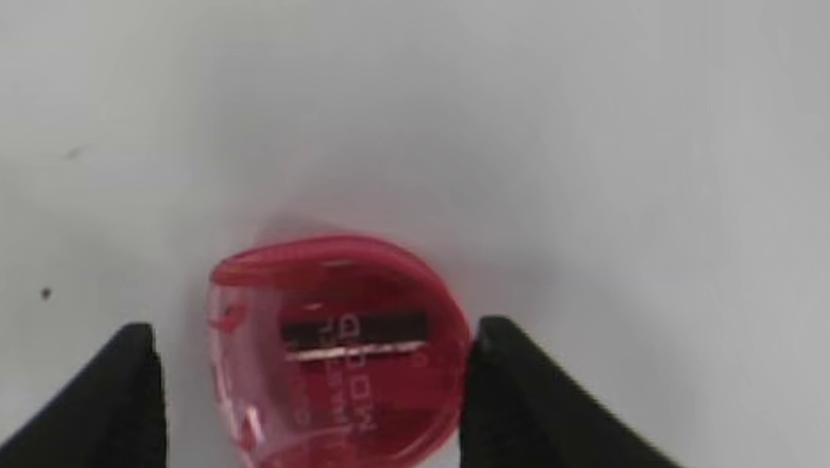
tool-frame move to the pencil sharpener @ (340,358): 5 millimetres right, 5 millimetres down, 4 millimetres forward
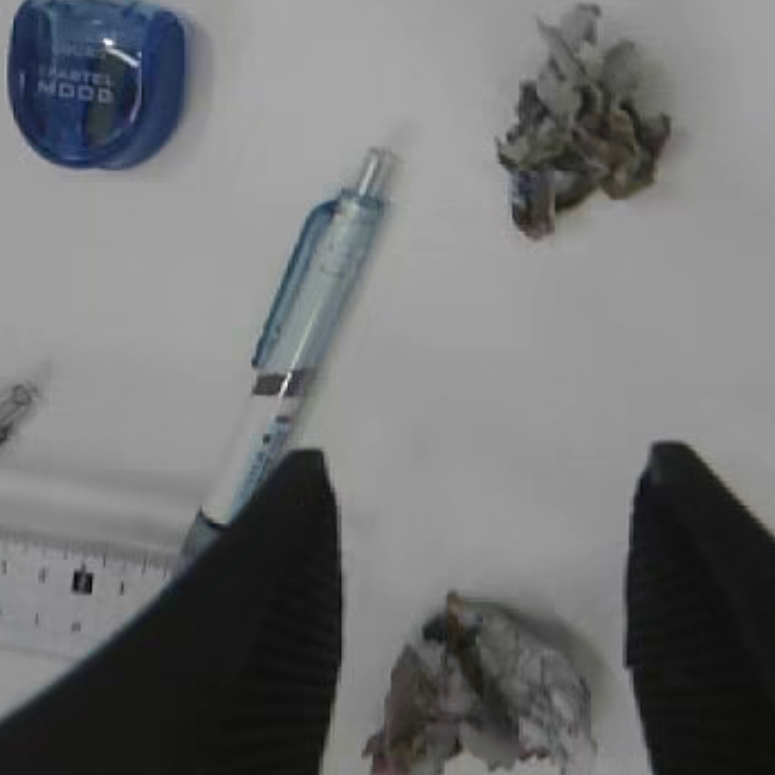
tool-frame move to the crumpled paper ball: 2 millimetres right, 124 millimetres down, 78 millimetres forward
